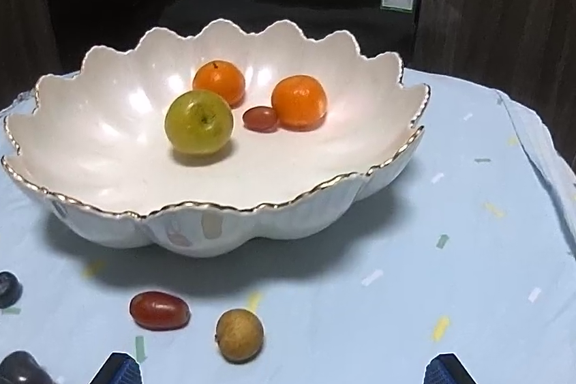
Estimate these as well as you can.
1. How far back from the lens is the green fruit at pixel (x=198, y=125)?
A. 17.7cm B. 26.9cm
B.
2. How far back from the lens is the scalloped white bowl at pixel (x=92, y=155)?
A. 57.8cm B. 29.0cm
B.
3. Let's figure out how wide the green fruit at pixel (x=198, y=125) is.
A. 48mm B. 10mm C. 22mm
A.
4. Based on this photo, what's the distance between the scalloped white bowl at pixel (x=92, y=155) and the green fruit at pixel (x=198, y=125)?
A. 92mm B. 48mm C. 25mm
A.
